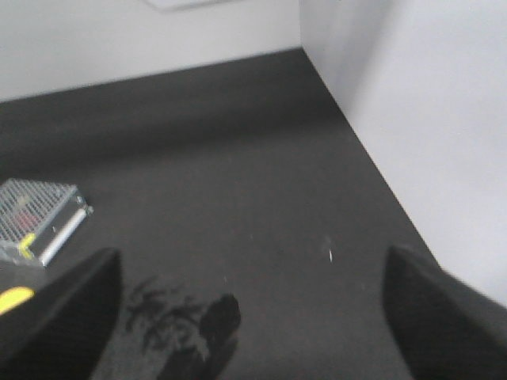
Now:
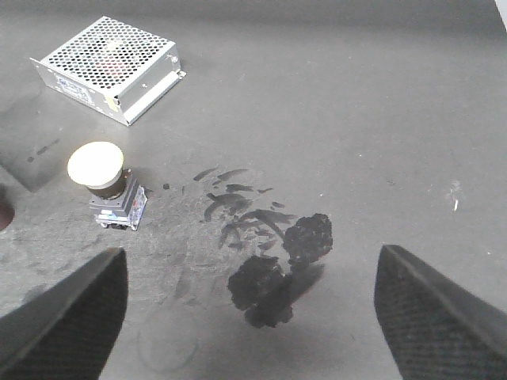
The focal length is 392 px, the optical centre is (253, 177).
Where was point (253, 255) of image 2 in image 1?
[175, 350]
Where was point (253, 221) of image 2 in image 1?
[170, 319]
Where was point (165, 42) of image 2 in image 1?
[68, 187]
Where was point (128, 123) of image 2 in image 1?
[44, 265]
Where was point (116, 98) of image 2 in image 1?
[28, 247]
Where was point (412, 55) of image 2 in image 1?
[277, 148]
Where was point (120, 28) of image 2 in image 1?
[27, 187]
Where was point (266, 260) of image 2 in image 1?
[187, 351]
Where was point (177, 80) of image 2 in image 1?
[86, 215]
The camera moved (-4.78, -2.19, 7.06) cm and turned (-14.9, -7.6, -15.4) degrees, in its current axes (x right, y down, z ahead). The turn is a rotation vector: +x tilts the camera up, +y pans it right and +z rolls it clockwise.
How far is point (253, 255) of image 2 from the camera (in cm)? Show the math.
In image 1: (175, 350)
Lens distortion: small
With the camera's turn undone = (175, 350) rotated by (14.9, 7.6, 15.4) degrees = (205, 220)
Shift in x = 205 − 253 = -48 px
Pixels from centre = 205 − 253 = -48 px
Depth = (focal length × move right − pixels from centre × move ahead) / shift = (392 × (-4.78) − (-48) × 7.06) / (-48) = (-1873.76 − (-338.88)) / (-48) = -1534.88 / (-48) = 32.0 cm
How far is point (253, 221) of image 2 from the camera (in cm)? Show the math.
In image 1: (170, 319)
Lens distortion: small
With the camera's turn undone = (170, 319) rotated by (14.9, 7.6, 15.4) degrees = (207, 192)
Shift in x = 207 − 253 = -46 px
Pixels from centre = 207 − 253 = -46 px
Depth = (focal length × move right − pixels from centre × move ahead) / shift = (392 × (-4.78) − (-46) × 7.06) / (-46) = (-1873.76 − (-324.76)) / (-46) = -1549 / (-46) = 33.7 cm
